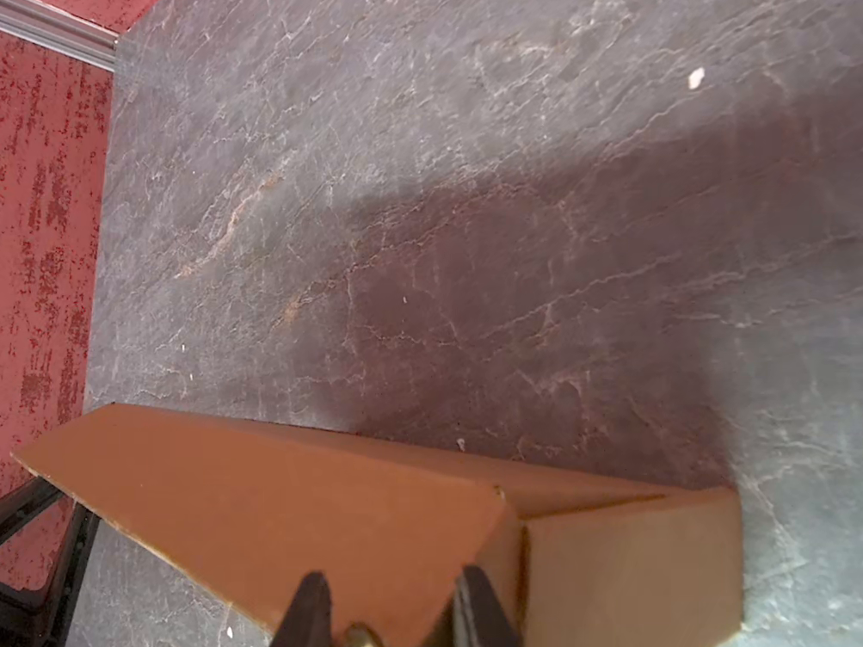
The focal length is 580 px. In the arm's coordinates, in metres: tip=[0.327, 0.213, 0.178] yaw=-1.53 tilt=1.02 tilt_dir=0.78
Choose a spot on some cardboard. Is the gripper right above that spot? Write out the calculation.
Cardboard: at (611, 560)
Where the gripper would land: (387, 600)
Gap right in the picture ≈ 0.009 m
Gap up in the picture ≈ -0.003 m
Picture right, in the arm's axes = (cos(yaw), sin(yaw)) = (cos(-1.53), sin(-1.53)) = (0.041, -0.999)
Picture up, in the arm's axes = (-sin(yaw), cos(yaw)) = (0.999, 0.041)
Move = gap right × picture right + gap up × picture up = 0.009 × (0.041, -0.999) + (-0.003) × (0.999, 0.041) = (-0.003, -0.009) m
Target = tip + move = (0.327, 0.213) + (-0.003, -0.009) = (0.324, 0.204) m
Distance to move = √((-0.003)² + (-0.009)²) = 0.009 m
Lined up (within 0.02 m)? 0.009 < 0.02, so yes
